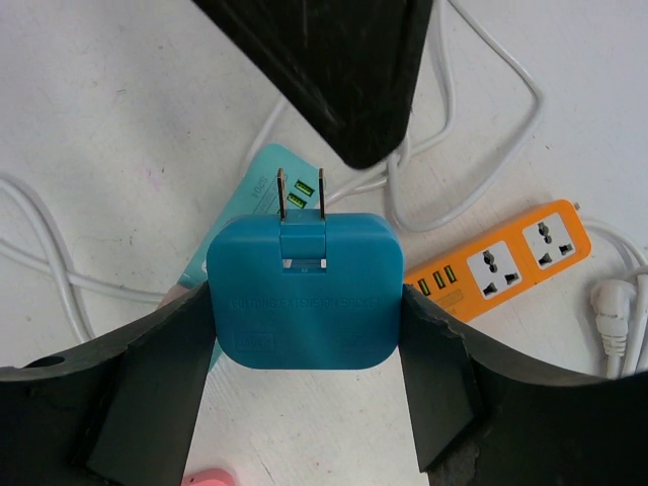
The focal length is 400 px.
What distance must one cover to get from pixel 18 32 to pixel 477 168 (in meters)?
0.36

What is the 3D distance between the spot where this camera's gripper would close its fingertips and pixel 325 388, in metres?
0.17

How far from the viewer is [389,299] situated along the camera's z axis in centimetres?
13.0

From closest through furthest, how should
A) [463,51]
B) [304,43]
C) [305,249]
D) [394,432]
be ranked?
[304,43], [305,249], [394,432], [463,51]

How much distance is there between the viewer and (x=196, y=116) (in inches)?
11.82

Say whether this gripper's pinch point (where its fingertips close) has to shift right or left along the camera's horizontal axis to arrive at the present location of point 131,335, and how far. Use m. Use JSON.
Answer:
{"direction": "left", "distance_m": 0.039}

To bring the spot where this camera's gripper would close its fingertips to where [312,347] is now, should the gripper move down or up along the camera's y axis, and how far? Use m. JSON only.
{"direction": "down", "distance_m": 0.018}

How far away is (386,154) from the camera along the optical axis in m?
0.08

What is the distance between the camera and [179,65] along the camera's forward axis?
30.1cm

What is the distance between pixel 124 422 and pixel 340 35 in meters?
0.08

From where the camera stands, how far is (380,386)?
30.3 cm

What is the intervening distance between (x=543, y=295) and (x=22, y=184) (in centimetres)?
40.8

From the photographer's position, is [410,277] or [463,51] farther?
[463,51]

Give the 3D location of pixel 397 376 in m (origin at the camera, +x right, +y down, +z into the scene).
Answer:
(0.056, 0.098, 0.305)

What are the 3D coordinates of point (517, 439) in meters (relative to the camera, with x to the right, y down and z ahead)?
(0.030, 0.029, 0.060)

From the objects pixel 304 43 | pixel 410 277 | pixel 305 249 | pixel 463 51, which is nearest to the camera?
pixel 304 43

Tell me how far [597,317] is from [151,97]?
15.06 inches

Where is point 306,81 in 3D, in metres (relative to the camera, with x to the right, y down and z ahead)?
(-0.003, -0.029, 0.069)

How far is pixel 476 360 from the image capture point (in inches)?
3.12

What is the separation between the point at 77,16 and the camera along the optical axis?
294 mm

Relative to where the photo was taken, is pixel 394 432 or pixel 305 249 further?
pixel 394 432

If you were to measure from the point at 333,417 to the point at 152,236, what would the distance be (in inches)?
7.51

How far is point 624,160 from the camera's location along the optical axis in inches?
13.42

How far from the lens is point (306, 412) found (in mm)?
295

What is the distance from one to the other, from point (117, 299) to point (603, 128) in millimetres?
420

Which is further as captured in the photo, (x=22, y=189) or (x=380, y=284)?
(x=22, y=189)

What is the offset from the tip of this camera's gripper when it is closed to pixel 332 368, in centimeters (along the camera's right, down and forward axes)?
(0.9, 2.6, -0.6)
